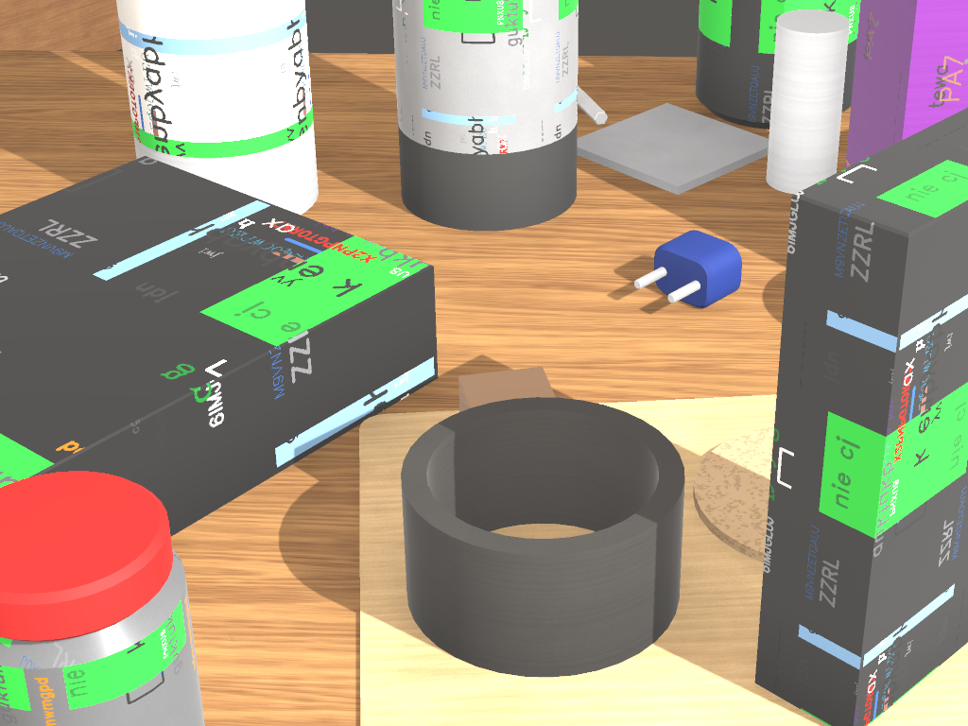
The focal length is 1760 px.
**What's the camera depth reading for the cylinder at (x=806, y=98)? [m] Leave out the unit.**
0.850

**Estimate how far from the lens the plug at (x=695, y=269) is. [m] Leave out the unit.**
0.765

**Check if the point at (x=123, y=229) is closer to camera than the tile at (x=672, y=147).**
Yep

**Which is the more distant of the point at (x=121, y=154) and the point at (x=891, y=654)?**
point at (x=121, y=154)

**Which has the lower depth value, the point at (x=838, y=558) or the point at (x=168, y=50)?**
point at (x=838, y=558)

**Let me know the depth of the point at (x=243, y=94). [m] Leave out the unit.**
0.815

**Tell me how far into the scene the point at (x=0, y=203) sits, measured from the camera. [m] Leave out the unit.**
0.884

